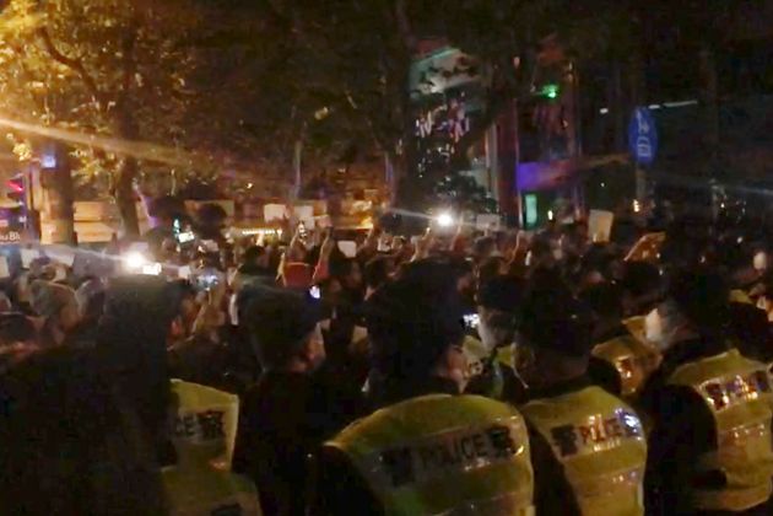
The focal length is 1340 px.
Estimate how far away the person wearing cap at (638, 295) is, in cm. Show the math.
Edge pixels: (646, 260), (635, 336)
Actual span ≈ 36.9 cm
Apparent span = √((646 − 635)² + (336 − 260)²) = 77 px
Distance = focal length × actual span / apparent span = 1340 × 36.9 / 77 = 642.2 cm
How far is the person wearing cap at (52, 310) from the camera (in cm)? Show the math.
Edge pixels: (49, 281), (49, 347)
Actual span ≈ 35.6 cm
Apparent span = 347 − 281 = 66 px
Distance = focal length × actual span / apparent span = 1340 × 35.6 / 66 = 722.8 cm
